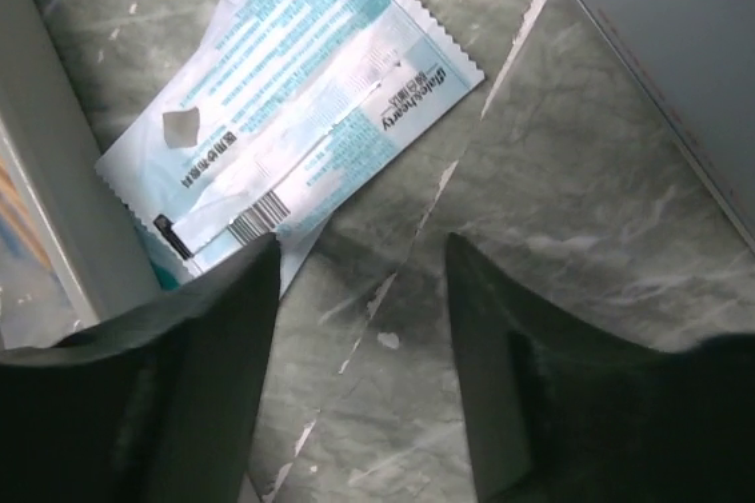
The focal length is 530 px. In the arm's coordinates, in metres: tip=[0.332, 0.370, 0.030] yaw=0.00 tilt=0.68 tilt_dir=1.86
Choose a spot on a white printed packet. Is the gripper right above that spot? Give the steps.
White printed packet: at (300, 95)
Spot straight below the gripper: (369, 236)
Error right in the picture ≈ -0.016 m
Error up in the picture ≈ 0.042 m
Picture right, in the arm's axes = (cos(yaw), sin(yaw)) = (cos(0.00), sin(0.00)) = (1.000, 0.000)
Picture up, in the arm's axes = (-sin(yaw), cos(yaw)) = (0.000, 1.000)
Move = error right × picture right + error up × picture up = -0.016 × (1.000, 0.000) + 0.042 × (0.000, 1.000) = (-0.016, 0.042) m
Target = tip + move = (0.332, 0.370) + (-0.016, 0.042) = (0.316, 0.412) m
Length of the move = √((-0.016)² + 0.042²) = 0.045 m
Lined up (within 0.02 m)? 0.045 ≥ 0.02, so no
